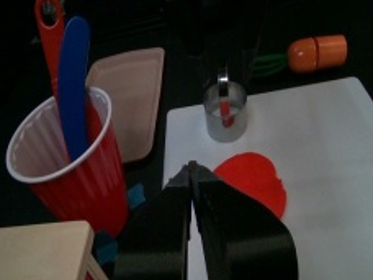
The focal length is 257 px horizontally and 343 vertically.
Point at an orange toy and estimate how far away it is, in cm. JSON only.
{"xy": [321, 51], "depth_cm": 36.1}
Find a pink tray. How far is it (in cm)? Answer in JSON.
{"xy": [131, 95], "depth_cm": 44.4}
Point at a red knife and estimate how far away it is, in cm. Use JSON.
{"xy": [47, 30], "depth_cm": 25.6}
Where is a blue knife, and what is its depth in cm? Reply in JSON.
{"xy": [74, 79], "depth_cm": 25.5}
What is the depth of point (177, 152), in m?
0.35
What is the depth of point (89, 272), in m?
0.18
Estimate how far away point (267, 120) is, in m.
0.35
